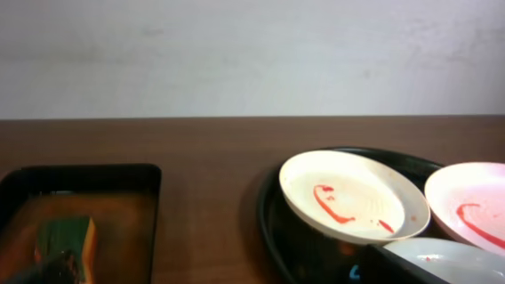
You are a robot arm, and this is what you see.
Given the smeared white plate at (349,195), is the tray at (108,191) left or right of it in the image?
Left
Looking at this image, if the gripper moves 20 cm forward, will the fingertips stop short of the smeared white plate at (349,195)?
Yes
